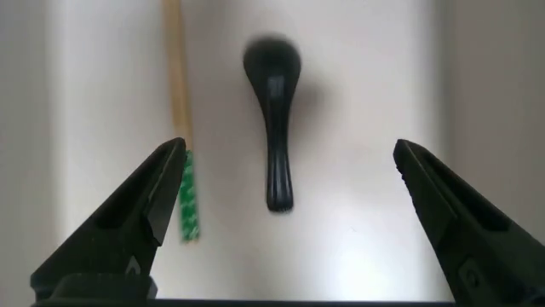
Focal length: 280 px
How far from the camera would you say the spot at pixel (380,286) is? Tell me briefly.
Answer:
The spot at pixel (380,286) has a depth from the camera of 0.248 m.
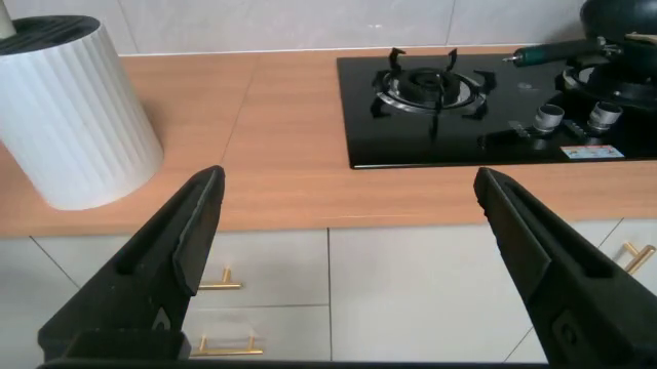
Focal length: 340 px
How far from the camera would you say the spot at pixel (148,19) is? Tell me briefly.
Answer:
The spot at pixel (148,19) has a depth from the camera of 0.805 m.
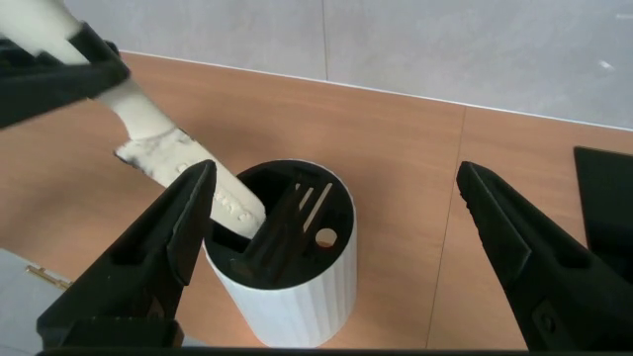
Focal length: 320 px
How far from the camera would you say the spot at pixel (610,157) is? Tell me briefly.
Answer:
The spot at pixel (610,157) has a depth from the camera of 0.578 m.
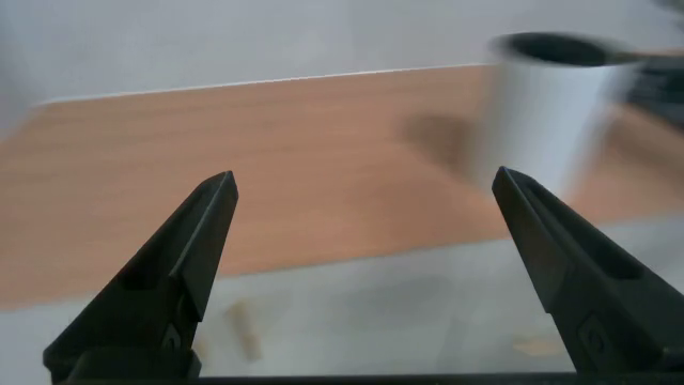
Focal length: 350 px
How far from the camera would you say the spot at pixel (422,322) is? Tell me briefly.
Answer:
The spot at pixel (422,322) has a depth from the camera of 0.594 m.
